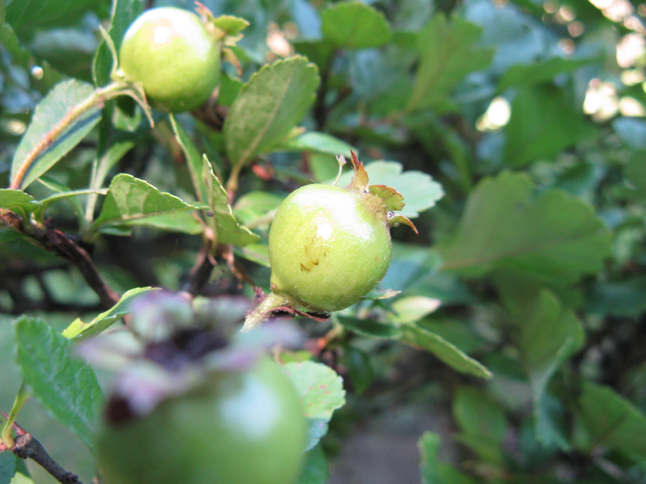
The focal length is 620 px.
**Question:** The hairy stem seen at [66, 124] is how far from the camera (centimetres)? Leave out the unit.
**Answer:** 7.7

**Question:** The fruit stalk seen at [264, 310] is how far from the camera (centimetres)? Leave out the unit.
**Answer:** 6.6

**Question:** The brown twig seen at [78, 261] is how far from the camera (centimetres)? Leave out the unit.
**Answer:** 8.0

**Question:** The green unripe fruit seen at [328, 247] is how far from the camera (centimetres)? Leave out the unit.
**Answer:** 6.4

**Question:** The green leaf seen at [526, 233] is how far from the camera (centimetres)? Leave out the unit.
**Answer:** 13.1

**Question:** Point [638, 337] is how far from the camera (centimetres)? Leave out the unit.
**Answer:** 17.3

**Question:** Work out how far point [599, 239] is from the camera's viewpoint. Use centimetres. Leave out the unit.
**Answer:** 12.5

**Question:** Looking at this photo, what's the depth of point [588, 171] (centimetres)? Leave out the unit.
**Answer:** 15.4

